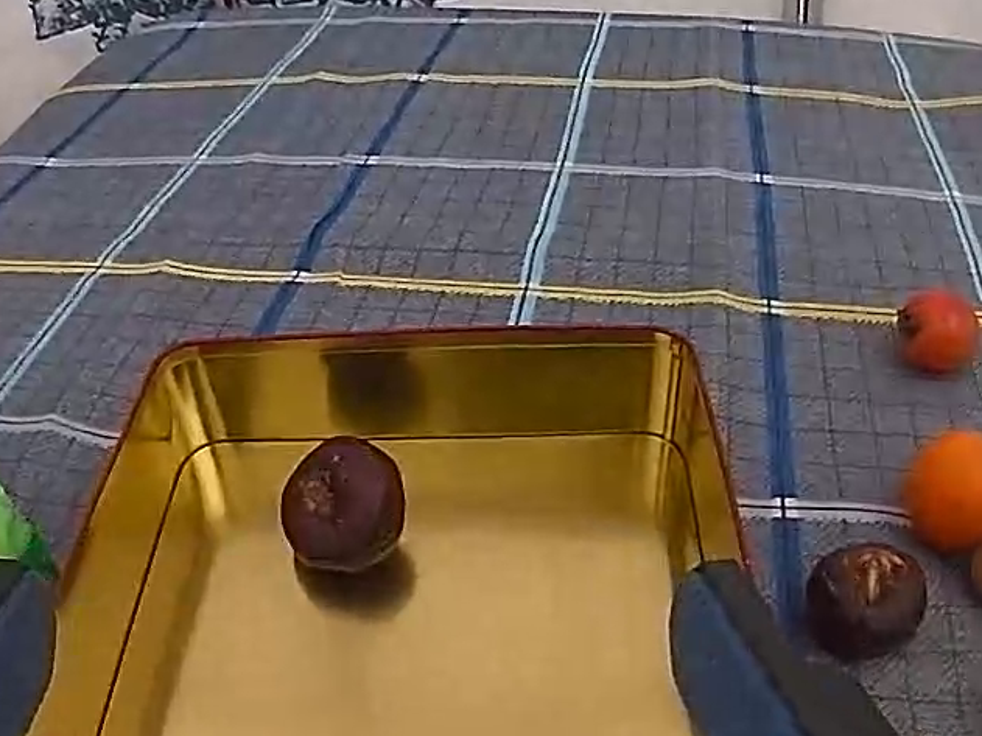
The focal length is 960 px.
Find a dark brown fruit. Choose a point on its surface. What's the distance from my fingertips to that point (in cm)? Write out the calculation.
Where the fingertips would meet: at (360, 568), depth ≈ 13.1 cm
Dark brown fruit: at (347, 486), depth ≈ 28.3 cm
Ahead = object depth − fingertip depth = 28.3 − 13.1 = 15.2 cm
Right of the fingertips ≈ -0.4 cm
Down from the fingertips ≈ 1.5 cm
Distance = √(ahead² + right² + down²) = √(15.2² + (-0.4)² + 1.5²) = 15.3 cm
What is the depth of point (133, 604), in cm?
27.6
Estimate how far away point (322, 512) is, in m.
0.28
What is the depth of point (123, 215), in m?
0.49
